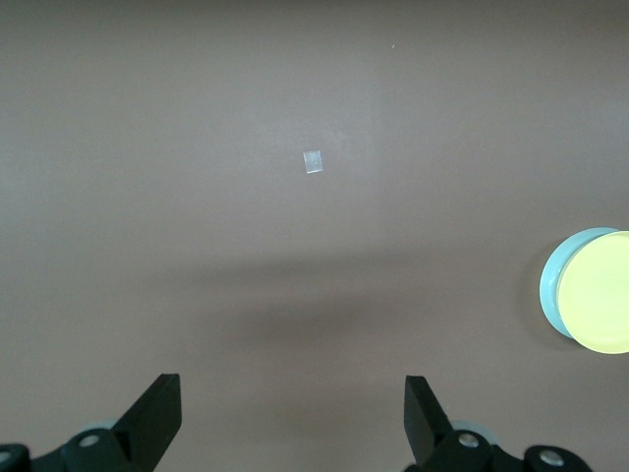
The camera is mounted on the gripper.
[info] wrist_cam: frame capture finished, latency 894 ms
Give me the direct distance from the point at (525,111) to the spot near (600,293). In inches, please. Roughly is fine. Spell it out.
twelve inches
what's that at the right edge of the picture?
it's a round object with a flat pale yellow top and a light blue side, partly cut off by the frame.
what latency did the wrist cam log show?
894 ms
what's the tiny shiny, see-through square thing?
it looks like a little piece of clear plastic or tape.
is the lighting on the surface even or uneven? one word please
uneven
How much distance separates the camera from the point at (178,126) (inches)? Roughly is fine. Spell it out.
twenty-one inches
